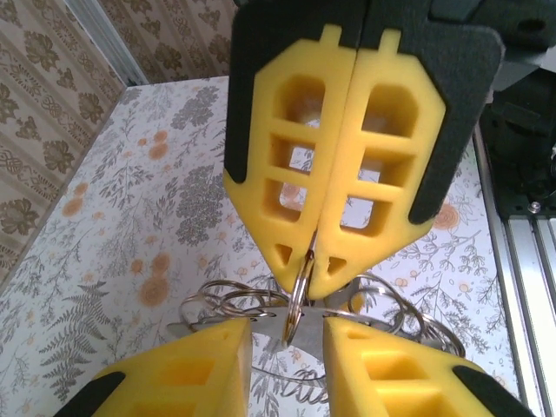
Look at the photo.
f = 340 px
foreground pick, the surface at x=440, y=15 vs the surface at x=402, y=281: surface at x=440, y=15
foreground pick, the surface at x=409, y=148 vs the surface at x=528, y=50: surface at x=409, y=148
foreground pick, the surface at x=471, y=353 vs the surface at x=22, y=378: surface at x=471, y=353
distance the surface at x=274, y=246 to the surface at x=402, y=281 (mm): 351
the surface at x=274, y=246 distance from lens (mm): 89
